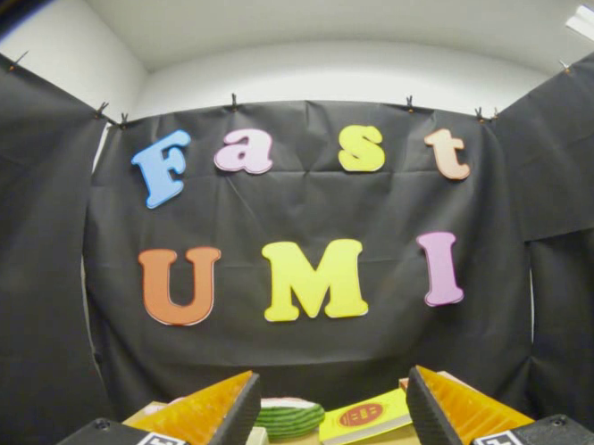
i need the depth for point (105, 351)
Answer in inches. Relative to the camera, point (105, 351) sits at a depth of 33.9 inches.
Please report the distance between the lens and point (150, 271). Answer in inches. Point (150, 271) has a depth from the camera of 38.0 inches.
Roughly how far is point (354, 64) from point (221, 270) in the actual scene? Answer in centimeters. A straight line from point (354, 64) to point (221, 270) would be 134.6 centimeters long.
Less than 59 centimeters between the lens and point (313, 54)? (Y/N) N
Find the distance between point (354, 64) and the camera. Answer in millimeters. The camera is separated from point (354, 64) by 1311 millimeters.
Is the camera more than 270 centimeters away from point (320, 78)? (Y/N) N
